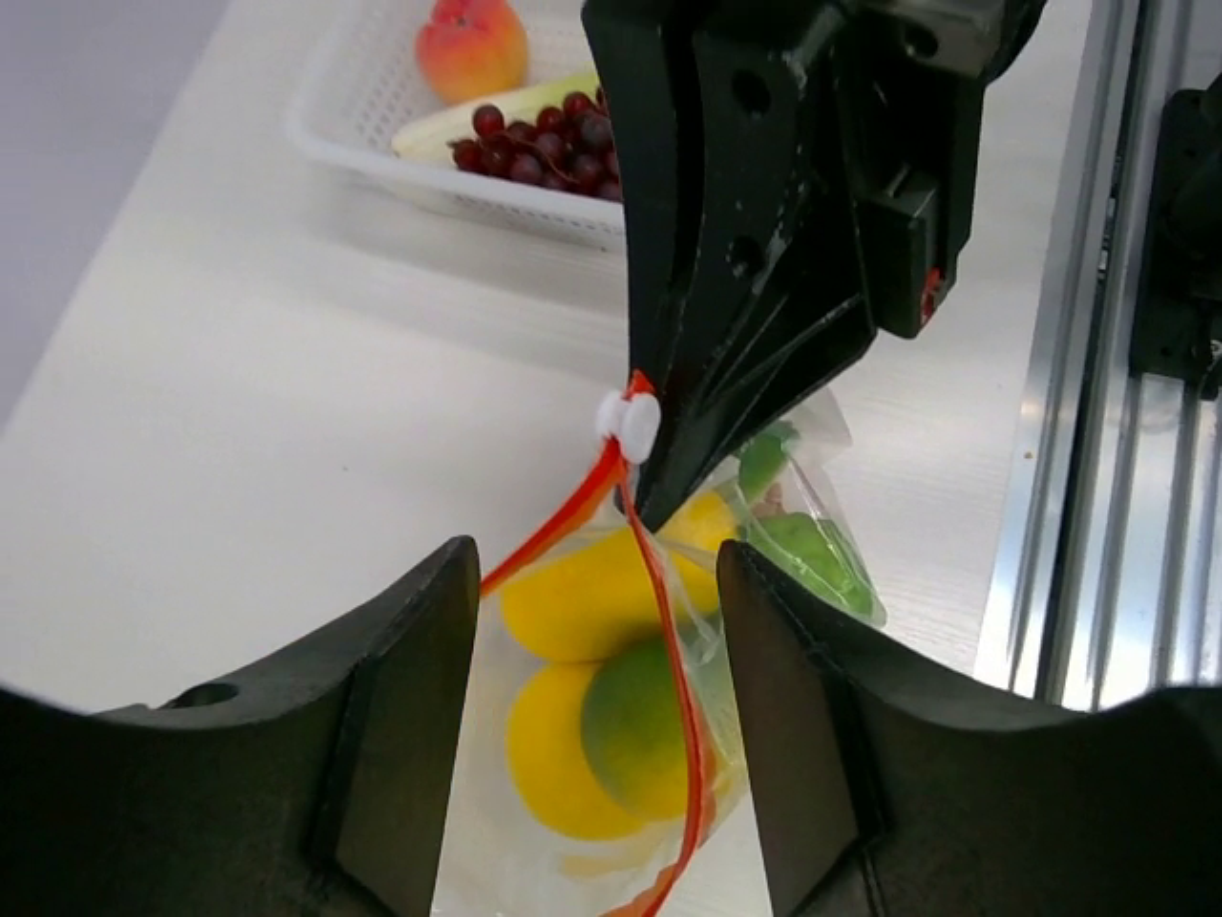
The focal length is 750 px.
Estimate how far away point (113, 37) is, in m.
0.579
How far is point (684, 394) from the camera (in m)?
0.171
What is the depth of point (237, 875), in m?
0.059
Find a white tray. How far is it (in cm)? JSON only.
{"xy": [365, 115], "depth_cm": 51.5}
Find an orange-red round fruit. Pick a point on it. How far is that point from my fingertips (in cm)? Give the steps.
Where the fingertips would meet: pixel (604, 562), depth ≈ 14.9 cm
Orange-red round fruit: pixel (468, 42), depth ≈ 50.1 cm
Ahead = object depth − fingertip depth = 50.1 − 14.9 = 35.2 cm
Right of the fingertips ≈ -9.6 cm
Down from the fingertips ≈ -30.6 cm
Straight-line distance = √(ahead² + right² + down²) = √(35.2² + (-9.6)² + (-30.6)²) = 47.6 cm
